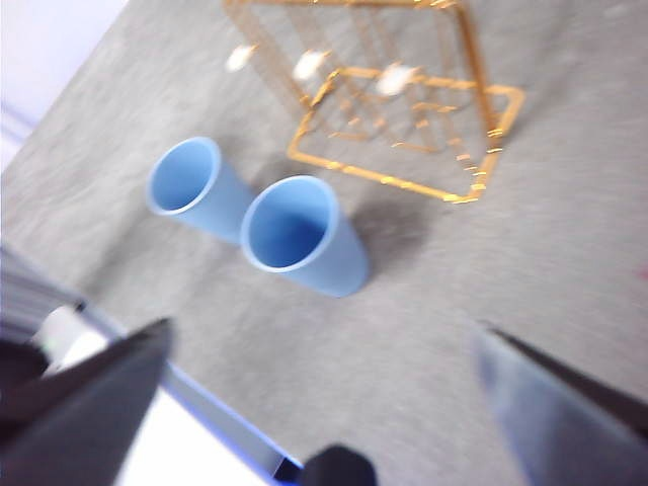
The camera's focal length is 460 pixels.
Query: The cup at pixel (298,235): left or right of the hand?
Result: Left.
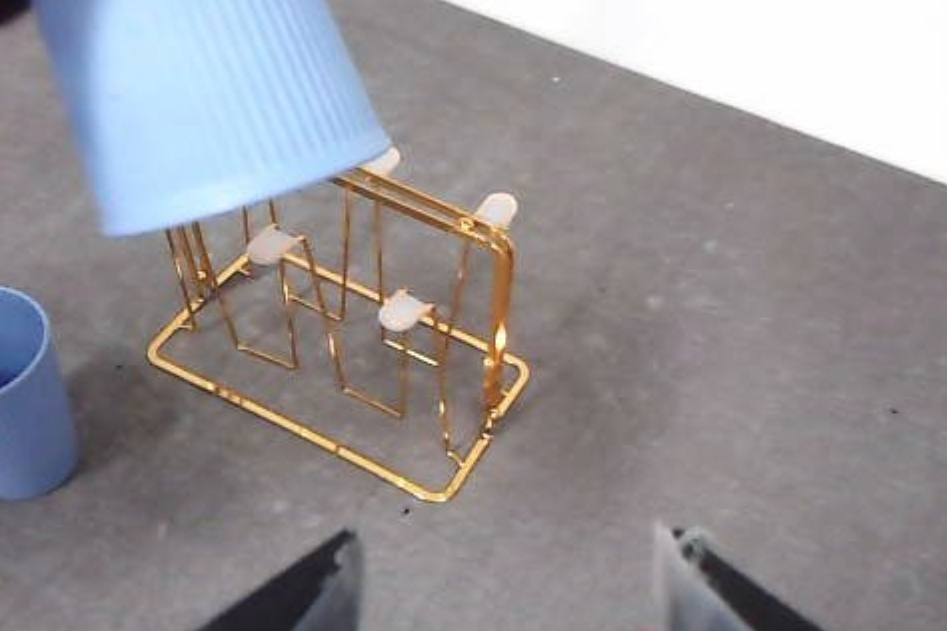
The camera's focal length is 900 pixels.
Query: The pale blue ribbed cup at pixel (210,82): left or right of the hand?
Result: Left.
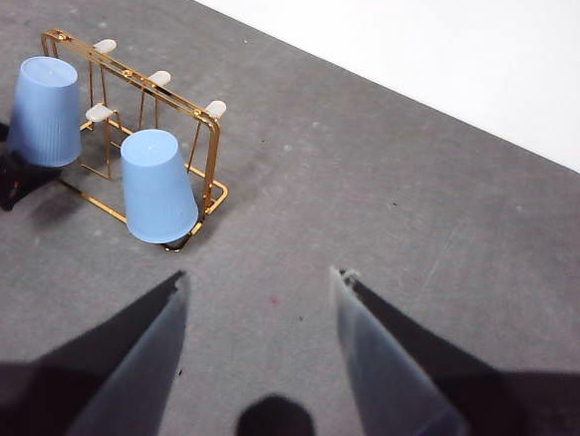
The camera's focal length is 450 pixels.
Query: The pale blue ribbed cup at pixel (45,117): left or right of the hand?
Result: Left.
